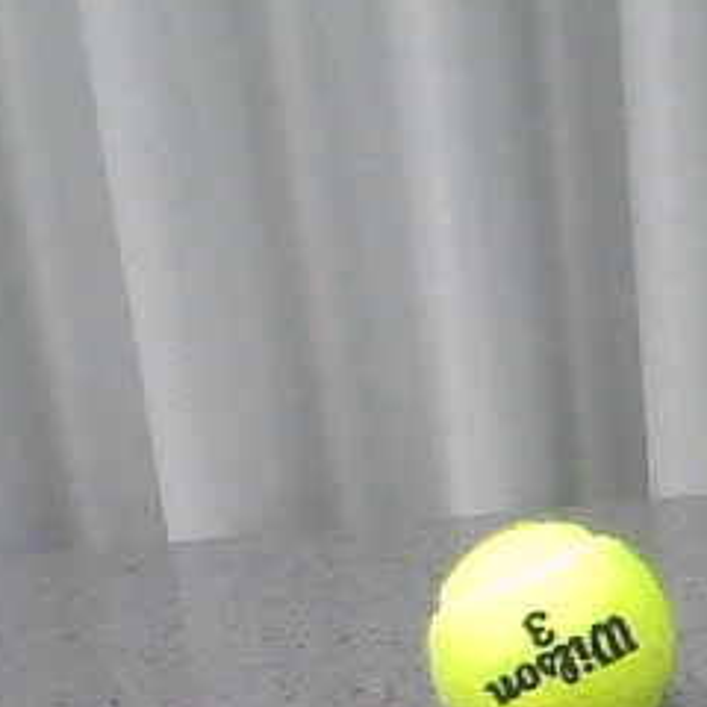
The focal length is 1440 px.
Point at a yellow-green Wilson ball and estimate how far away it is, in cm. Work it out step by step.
Location: (552, 640)
Edge pixels: (432, 670), (673, 612)
Size in the image = sqrt((673 - 432)**2 + (670 - 612)**2) = 248 px
Actual size ~ 6.7 cm
Depth = focal length * actual size / size in the image = 1440 * 6.7 / 248 = 38.9 cm
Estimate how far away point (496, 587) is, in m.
0.380
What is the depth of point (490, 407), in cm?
65.3
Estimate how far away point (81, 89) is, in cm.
62.3
